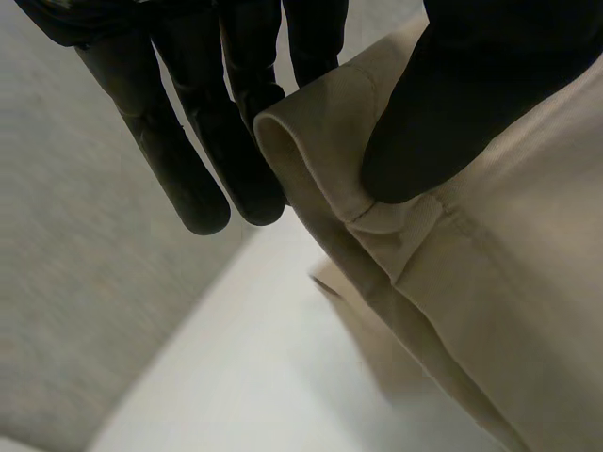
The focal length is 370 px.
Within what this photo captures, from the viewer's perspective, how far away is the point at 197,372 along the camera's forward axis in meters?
0.53

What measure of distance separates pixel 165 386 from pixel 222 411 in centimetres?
18.9

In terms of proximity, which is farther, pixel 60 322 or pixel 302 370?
pixel 60 322

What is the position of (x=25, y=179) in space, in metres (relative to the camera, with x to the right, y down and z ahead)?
(-0.421, -0.076, 0.558)

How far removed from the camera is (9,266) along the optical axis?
0.56 m

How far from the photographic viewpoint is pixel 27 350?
579 millimetres

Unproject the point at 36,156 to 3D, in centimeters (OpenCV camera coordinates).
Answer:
(-40.8, -11.1, 56.1)

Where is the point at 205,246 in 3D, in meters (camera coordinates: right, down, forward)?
(-0.181, 0.032, 0.693)

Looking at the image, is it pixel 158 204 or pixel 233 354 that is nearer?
pixel 233 354

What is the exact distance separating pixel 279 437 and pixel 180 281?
40.3cm

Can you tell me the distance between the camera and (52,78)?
0.56 m

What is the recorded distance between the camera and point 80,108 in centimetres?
58.2

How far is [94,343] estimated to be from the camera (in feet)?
2.04

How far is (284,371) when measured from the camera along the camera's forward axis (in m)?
0.40

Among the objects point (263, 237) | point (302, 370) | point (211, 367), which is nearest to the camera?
point (302, 370)

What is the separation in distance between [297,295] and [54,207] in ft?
1.35

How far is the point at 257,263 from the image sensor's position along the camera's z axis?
63.2cm

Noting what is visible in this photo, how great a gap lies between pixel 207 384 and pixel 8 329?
339 mm

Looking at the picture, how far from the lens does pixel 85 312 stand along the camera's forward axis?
61.0 centimetres

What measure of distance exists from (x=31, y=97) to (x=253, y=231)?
412mm

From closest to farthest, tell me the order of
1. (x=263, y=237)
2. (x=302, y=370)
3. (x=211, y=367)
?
1. (x=302, y=370)
2. (x=211, y=367)
3. (x=263, y=237)

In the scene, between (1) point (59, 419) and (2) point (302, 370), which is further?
(1) point (59, 419)

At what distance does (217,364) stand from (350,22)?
0.73m
